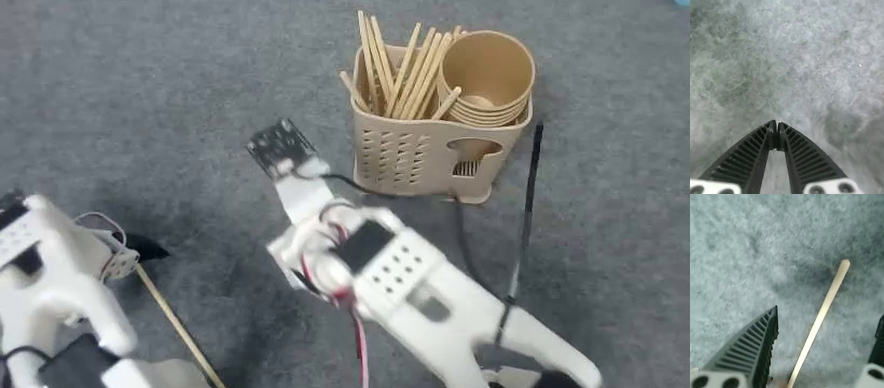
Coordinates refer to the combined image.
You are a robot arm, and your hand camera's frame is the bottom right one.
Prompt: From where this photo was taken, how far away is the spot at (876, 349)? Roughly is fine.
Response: about 8 cm

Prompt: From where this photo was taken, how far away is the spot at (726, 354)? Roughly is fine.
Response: about 9 cm

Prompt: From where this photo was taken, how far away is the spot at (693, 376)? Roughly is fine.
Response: about 7 cm

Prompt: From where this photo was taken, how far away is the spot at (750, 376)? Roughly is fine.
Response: about 8 cm

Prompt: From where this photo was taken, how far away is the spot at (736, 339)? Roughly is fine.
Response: about 10 cm

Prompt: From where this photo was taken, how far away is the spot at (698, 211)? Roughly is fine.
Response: about 13 cm

